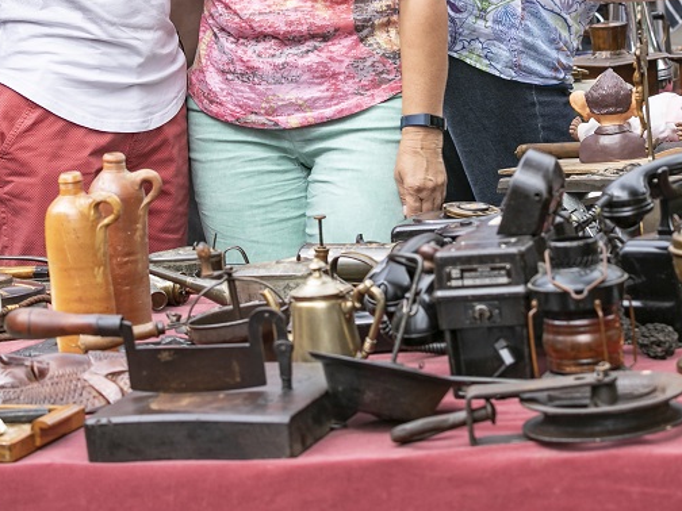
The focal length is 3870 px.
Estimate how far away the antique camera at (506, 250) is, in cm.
452.3
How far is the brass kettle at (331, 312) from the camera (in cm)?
472.0
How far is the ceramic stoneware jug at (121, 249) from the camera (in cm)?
501.9
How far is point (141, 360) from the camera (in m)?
4.421
